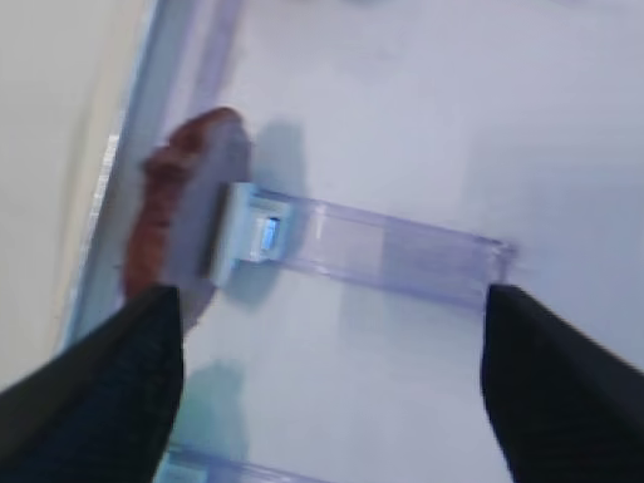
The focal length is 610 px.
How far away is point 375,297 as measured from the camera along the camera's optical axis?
0.28 m

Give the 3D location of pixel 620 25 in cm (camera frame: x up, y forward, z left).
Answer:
(9.3, 25.8, -12.9)

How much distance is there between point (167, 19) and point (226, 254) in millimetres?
121

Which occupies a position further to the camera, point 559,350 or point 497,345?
point 497,345

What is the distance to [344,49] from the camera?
27.2 centimetres

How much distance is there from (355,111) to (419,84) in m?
0.03

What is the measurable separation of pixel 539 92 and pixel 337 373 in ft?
0.51

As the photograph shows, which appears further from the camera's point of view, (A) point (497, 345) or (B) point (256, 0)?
(B) point (256, 0)

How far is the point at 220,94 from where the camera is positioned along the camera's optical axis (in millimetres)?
281

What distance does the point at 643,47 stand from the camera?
25.7 cm

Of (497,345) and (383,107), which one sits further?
(383,107)

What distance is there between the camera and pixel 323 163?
0.28 meters

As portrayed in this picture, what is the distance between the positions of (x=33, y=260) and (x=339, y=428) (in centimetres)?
16.3

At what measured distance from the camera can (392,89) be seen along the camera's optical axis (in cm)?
27.1

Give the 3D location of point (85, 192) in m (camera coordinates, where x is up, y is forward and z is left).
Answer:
(0.023, 0.290, 0.111)

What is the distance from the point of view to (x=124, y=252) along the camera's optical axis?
19.5cm

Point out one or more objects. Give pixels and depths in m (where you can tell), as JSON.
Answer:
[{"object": "upright patty", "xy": [173, 220], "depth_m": 0.191}, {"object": "clear holder", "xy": [368, 246]}]

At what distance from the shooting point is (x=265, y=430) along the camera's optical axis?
29.1 cm
